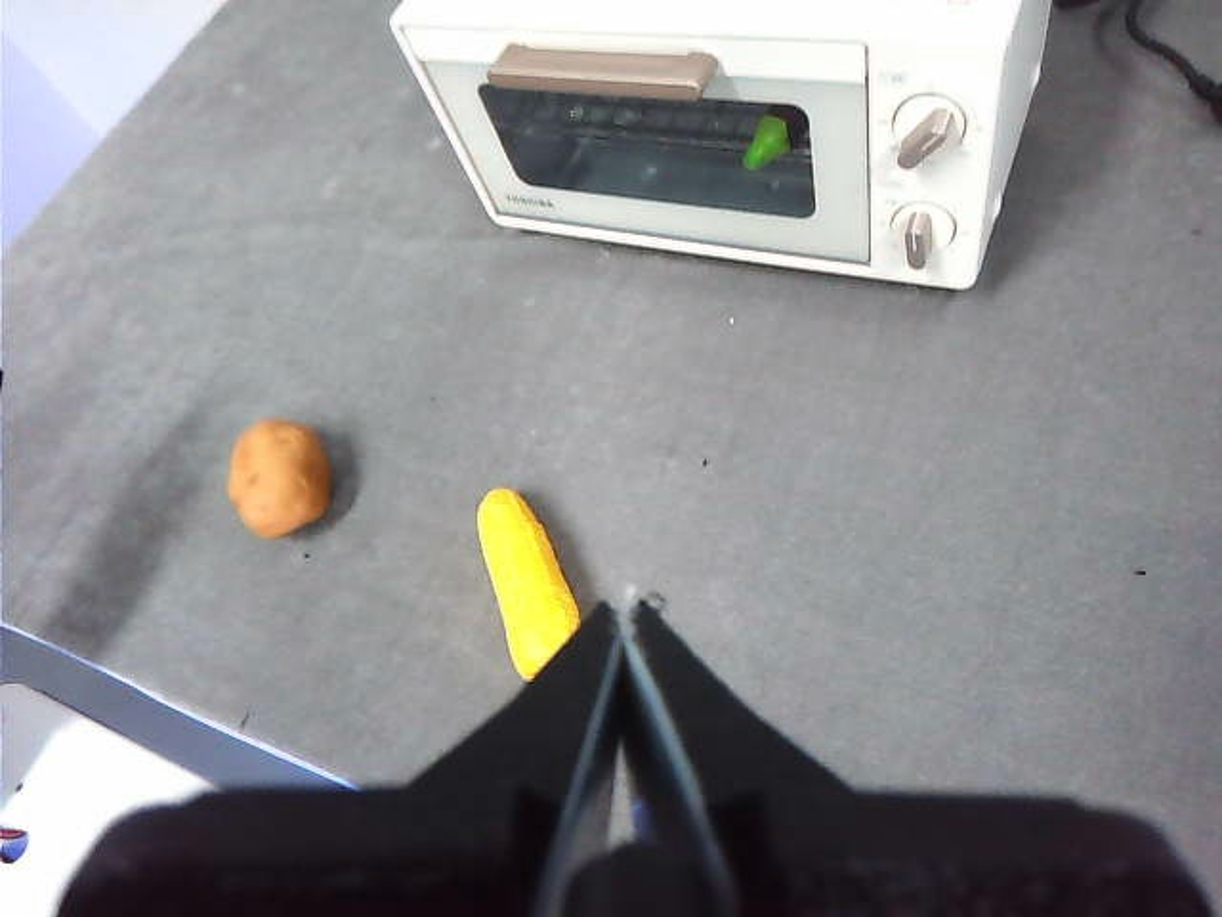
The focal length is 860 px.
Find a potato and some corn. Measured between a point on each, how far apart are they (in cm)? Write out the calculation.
Potato: pixel (281, 476), depth ≈ 56.4 cm
Corn: pixel (526, 577), depth ≈ 49.6 cm
Gap in the image plane ≈ 17.7 cm
Depth gap = 56.4 - 49.6 = 6.8 cm
Distance = sqrt(gap in the image plane^2 + depth gap^2) = sqrt(17.7^2 + 6.8^2) = 19.0 cm
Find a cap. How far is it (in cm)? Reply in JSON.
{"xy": [764, 144], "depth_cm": 52.2}
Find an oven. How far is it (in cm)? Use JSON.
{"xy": [724, 123], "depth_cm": 53.9}
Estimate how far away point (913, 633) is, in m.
0.469
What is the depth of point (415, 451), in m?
0.613
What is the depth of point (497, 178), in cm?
63.5
